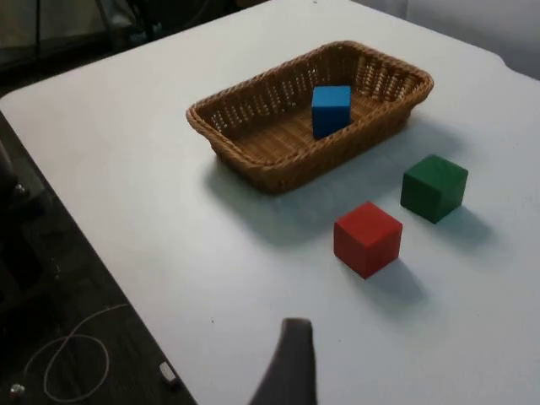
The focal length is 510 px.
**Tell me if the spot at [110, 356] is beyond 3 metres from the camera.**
nope

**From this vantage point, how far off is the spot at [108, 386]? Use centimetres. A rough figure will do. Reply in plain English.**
Relative to the camera, the spot at [108, 386] sits at a depth of 137 centimetres.

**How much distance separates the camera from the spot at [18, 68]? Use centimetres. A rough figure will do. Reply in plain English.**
Looking through the camera, the spot at [18, 68] is about 269 centimetres away.

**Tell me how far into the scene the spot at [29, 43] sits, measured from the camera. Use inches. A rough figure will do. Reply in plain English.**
The depth of the spot at [29, 43] is 106 inches.

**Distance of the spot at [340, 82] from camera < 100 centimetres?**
yep

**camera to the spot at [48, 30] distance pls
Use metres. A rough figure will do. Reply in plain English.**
The estimated depth of the spot at [48, 30] from the camera is 2.71 metres.

